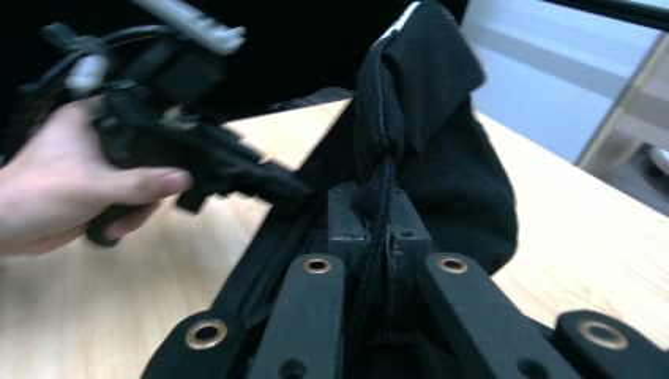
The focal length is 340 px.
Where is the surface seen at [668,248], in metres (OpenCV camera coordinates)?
(0.331, 0.058, 0.336)

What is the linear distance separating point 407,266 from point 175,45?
0.542 ft

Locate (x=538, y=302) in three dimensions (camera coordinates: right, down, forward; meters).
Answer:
(0.167, 0.091, 0.275)

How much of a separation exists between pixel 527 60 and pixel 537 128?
0.255 metres

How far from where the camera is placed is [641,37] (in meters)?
1.006

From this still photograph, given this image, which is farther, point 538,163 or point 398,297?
point 538,163

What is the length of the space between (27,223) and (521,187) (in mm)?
439

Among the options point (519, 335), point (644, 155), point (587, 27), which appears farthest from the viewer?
point (644, 155)

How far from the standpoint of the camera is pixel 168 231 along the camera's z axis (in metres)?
0.302

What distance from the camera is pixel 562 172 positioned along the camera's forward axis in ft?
1.395

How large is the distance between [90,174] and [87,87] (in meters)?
0.046

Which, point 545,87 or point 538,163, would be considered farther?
point 545,87

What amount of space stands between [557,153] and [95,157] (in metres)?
1.473

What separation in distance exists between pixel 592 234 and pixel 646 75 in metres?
1.064

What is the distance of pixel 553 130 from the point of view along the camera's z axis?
1.263m

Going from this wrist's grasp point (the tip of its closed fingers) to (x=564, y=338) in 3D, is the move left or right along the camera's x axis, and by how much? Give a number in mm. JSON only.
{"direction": "right", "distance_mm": 29}

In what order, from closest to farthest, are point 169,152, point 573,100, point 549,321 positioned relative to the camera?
point 169,152 → point 549,321 → point 573,100

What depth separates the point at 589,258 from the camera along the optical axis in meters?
0.318

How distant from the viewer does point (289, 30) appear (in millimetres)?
1047

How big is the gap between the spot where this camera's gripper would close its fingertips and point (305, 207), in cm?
12.8

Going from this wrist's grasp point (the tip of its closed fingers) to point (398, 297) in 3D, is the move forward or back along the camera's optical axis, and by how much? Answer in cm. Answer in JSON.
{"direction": "back", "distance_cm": 3.1}

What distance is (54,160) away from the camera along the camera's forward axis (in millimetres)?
185

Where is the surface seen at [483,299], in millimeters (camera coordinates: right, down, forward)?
(27, 20, 62)

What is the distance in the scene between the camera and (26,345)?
22.0 cm

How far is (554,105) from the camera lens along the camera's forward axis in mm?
1228

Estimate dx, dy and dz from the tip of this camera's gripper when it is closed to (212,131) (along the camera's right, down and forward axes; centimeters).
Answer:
(-8.7, -4.6, 10.7)

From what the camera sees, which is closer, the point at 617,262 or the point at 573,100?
the point at 617,262
